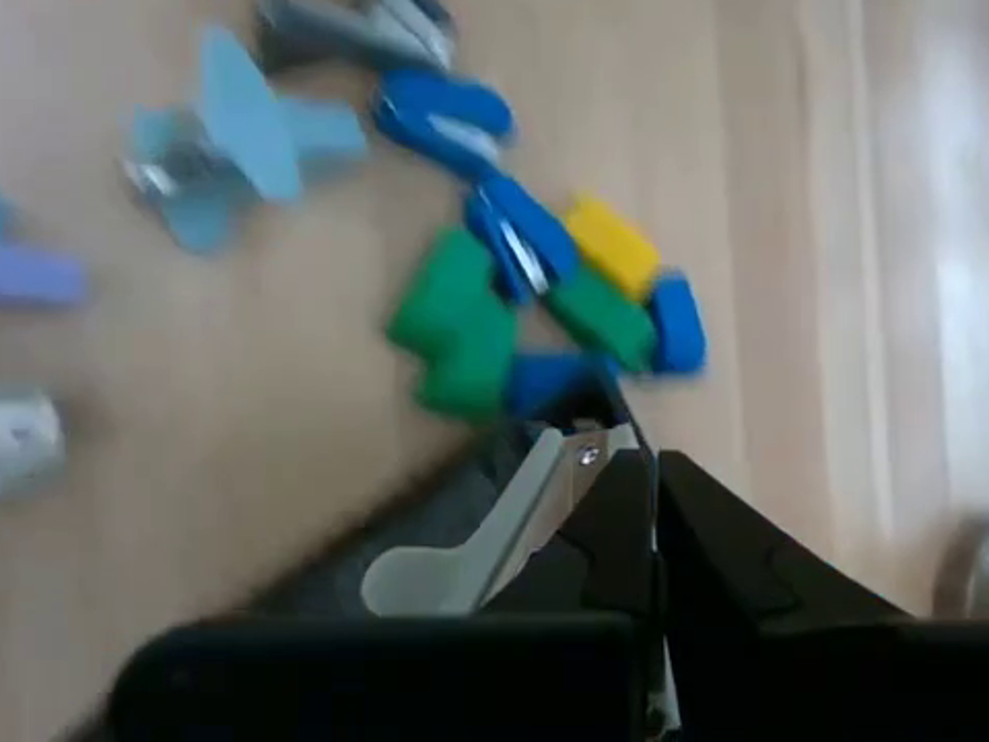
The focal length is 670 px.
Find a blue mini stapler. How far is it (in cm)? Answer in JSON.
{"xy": [441, 114], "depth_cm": 19.4}
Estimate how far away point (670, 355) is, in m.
0.23
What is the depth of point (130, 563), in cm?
16.5
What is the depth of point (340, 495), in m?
0.19
